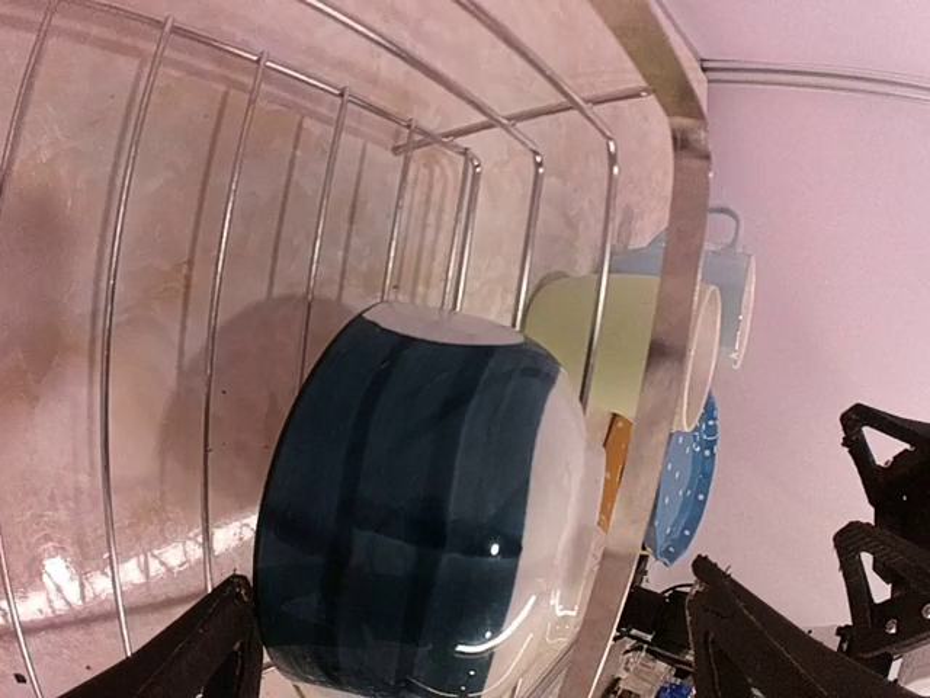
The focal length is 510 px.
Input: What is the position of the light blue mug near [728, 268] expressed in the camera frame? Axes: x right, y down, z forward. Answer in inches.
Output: (6.8, -2.1, 12.1)
